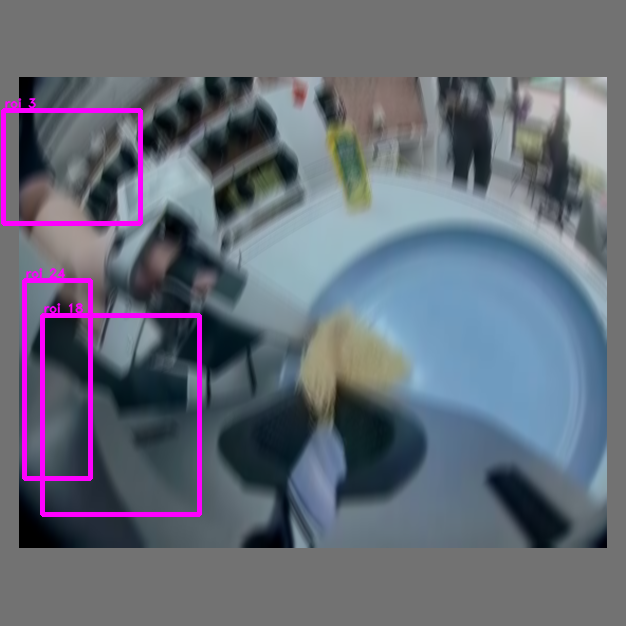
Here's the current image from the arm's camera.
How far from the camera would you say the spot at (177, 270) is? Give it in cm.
7.7
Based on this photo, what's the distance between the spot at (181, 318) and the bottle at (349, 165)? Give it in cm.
31.0
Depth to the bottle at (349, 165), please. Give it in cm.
19.7
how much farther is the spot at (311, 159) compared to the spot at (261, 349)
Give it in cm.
93.5
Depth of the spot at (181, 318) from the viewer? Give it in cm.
11.8
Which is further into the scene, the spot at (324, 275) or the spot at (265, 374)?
spot at (324, 275)
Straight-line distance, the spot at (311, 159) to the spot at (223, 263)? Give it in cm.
172.6
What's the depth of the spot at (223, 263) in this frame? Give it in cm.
8.2
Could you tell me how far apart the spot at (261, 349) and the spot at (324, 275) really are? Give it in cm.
11.9
